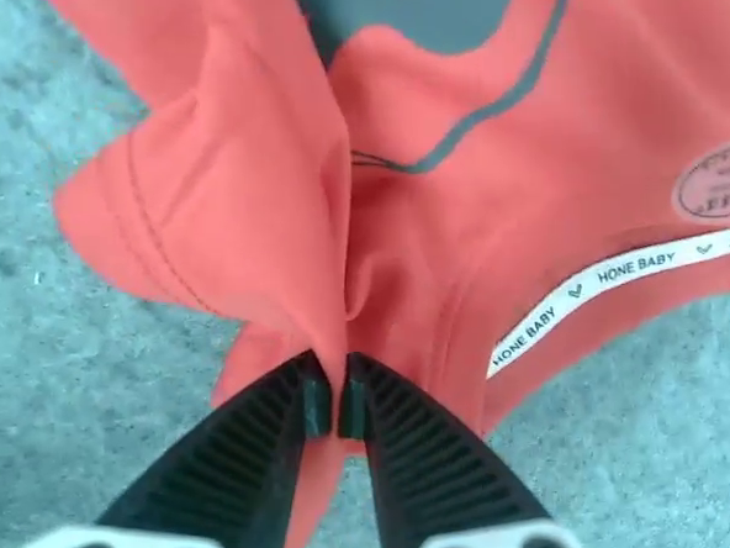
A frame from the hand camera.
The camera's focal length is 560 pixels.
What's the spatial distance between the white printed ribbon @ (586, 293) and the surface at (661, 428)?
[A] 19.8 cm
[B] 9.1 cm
B
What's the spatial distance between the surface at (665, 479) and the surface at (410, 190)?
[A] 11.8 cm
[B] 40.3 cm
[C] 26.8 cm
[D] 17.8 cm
D
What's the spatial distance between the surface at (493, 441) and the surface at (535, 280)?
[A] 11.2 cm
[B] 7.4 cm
B
